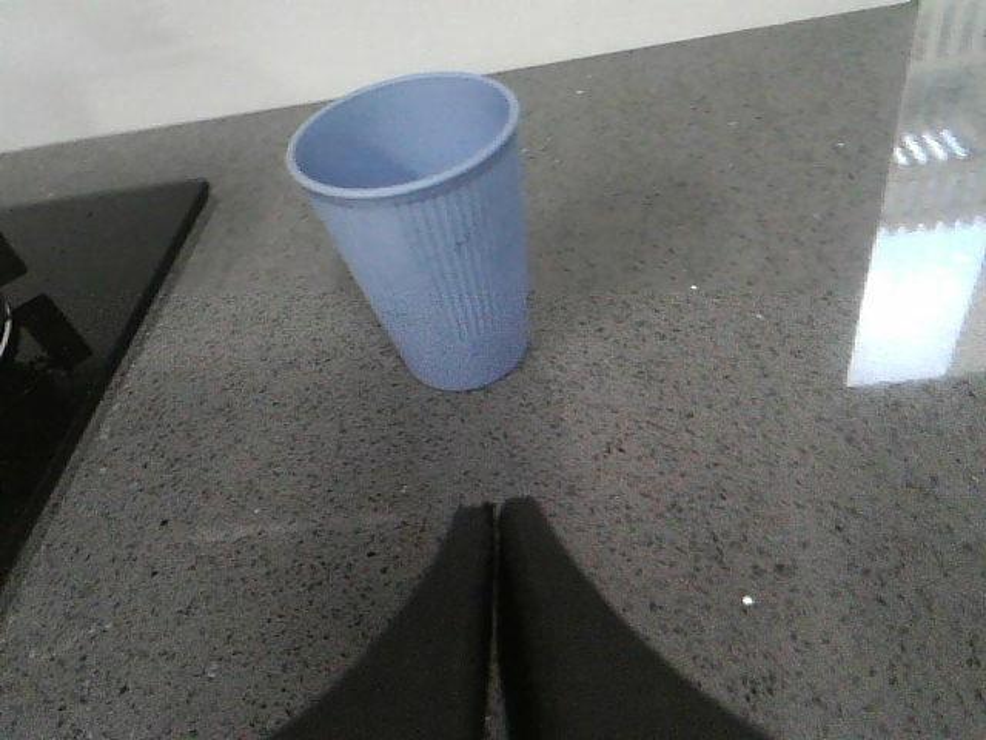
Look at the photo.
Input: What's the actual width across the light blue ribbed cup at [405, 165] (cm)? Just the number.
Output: 6.9
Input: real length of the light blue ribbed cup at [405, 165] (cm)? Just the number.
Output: 11.8
